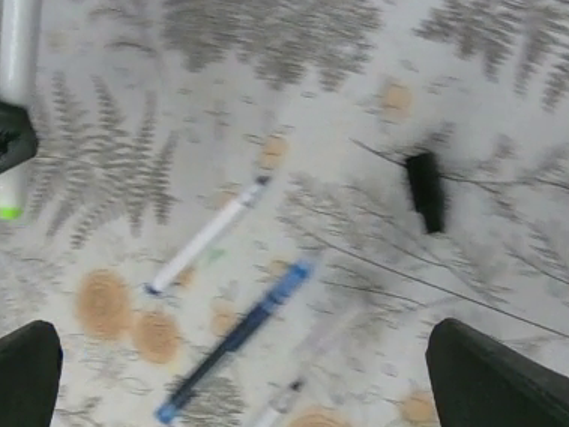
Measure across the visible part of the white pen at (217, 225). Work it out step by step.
Actual span ~ 8.6 cm
Opposite edges: (149, 293), (267, 177)
Span in pixels = sqrt((267 - 149)**2 + (293 - 177)**2) = 165 px
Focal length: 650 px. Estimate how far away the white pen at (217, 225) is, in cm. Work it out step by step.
Depth = focal length * actual span / span in pixels = 650 * 8.6 / 165 = 33.9 cm
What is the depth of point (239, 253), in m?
0.319
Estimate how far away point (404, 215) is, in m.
0.278
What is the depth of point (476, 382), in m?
0.119
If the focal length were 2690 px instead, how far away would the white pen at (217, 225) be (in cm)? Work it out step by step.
Depth = focal length * actual span / span in pixels = 2690 * 8.6 / 165 = 140.2 cm
